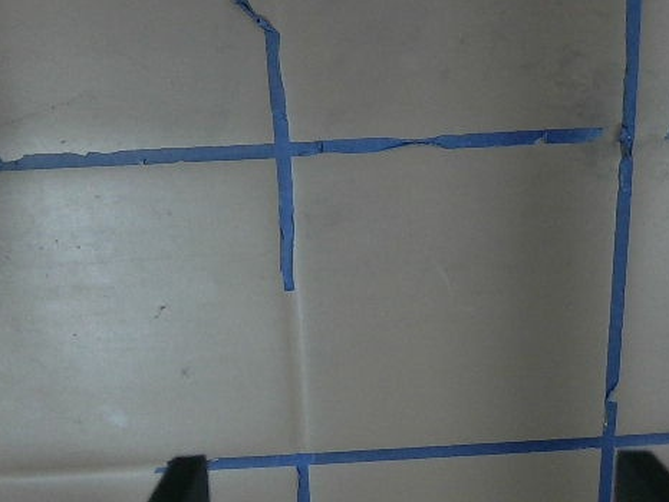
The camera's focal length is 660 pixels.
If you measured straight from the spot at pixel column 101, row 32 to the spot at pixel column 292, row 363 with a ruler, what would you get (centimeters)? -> 26.2 cm
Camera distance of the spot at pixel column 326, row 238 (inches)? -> 18.4 in
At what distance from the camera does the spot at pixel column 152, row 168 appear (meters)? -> 0.454 m
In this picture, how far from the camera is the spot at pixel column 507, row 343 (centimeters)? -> 48.9 cm
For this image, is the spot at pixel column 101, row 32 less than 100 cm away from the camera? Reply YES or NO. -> YES
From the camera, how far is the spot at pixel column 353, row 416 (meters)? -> 0.506 m
